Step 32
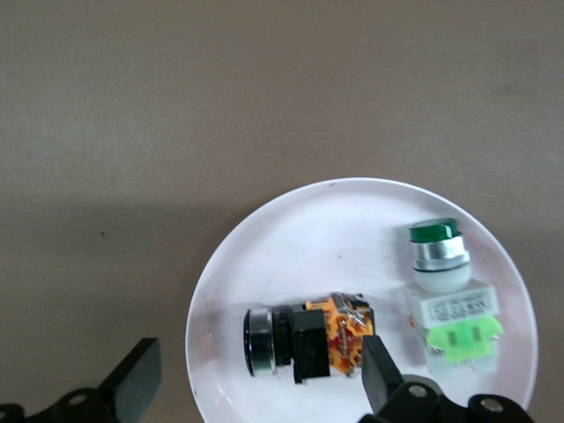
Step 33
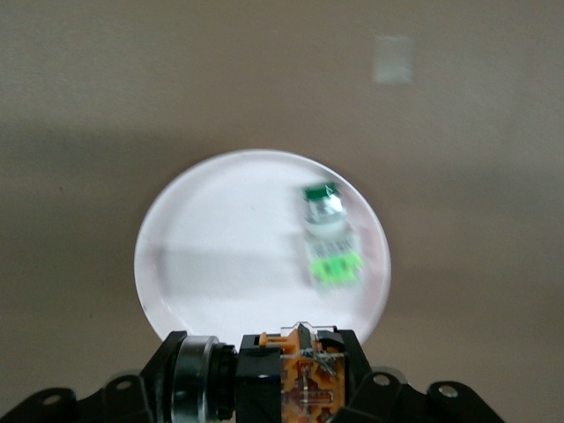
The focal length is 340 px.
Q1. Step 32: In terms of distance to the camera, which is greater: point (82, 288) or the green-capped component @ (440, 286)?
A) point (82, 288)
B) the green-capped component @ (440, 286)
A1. A

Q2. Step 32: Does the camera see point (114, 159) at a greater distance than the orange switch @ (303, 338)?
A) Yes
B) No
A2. A

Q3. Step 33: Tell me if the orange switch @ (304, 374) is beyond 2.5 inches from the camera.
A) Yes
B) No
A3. A

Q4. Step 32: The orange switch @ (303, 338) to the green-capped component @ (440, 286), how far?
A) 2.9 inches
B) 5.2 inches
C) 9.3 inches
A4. A

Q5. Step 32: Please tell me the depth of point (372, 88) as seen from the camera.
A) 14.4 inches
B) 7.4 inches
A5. B

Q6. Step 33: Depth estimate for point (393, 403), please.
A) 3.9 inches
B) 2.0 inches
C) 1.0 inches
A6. A

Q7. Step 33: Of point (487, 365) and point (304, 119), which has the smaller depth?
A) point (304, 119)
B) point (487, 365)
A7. A

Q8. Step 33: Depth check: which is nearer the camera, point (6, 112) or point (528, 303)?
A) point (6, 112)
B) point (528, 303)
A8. A

